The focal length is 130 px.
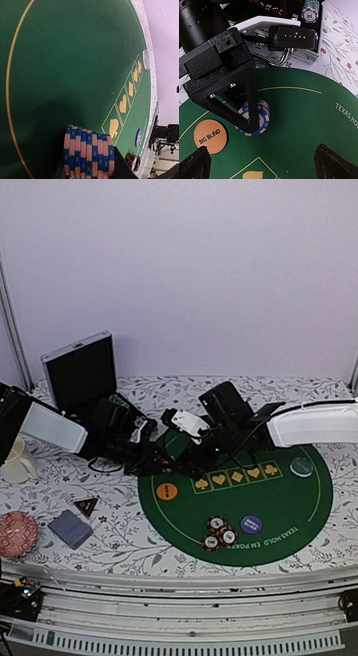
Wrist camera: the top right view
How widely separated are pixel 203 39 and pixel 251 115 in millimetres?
87

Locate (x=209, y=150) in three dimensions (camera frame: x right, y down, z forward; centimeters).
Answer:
(-7.9, 8.4, 14.6)

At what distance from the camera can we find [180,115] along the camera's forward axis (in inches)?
6.15

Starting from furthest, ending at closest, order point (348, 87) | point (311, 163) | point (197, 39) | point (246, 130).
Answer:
point (348, 87) → point (311, 163) → point (246, 130) → point (197, 39)

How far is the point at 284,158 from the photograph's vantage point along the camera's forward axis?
0.536ft

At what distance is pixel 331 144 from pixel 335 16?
36.8 cm

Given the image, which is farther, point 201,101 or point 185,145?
point 185,145

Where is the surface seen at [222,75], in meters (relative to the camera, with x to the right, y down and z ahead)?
(-0.038, -0.012, 0.098)

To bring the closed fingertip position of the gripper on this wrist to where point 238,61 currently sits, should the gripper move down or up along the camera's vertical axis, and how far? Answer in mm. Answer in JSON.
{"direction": "up", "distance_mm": 74}

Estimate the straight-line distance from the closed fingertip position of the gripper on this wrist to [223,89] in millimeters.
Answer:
62

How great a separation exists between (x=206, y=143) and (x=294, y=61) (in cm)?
19.6

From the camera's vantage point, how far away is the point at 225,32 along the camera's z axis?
0.252 ft

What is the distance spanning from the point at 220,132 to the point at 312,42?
0.158 meters

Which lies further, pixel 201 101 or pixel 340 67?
pixel 340 67

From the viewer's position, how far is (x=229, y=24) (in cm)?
11.3

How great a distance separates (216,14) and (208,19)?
0.034 feet

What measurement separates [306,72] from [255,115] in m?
0.134

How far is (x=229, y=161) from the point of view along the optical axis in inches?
5.86

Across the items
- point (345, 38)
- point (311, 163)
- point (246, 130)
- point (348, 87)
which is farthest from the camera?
point (345, 38)

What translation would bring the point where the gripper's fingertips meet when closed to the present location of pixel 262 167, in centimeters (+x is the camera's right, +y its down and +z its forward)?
(-0.3, 5.6, 6.1)

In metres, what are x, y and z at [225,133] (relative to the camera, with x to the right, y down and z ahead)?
(-0.058, 0.060, 0.159)

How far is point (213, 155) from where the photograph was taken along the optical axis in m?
0.148

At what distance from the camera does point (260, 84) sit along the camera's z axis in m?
0.195

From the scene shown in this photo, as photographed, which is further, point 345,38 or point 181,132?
point 345,38

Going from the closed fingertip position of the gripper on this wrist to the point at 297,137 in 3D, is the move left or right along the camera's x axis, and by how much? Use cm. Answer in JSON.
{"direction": "right", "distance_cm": 4.8}

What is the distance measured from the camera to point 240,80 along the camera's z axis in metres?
0.105

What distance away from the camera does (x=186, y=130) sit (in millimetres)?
151
